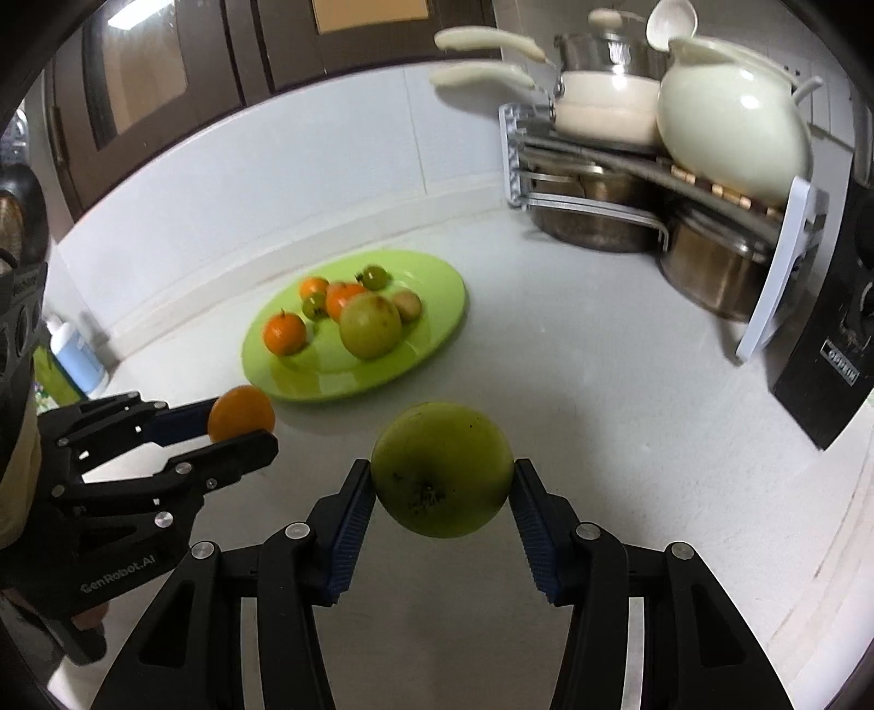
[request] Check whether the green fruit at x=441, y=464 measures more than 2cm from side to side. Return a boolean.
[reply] true
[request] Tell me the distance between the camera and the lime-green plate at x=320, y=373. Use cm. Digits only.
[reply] 26.0
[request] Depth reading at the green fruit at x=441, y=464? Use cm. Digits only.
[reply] 9.9
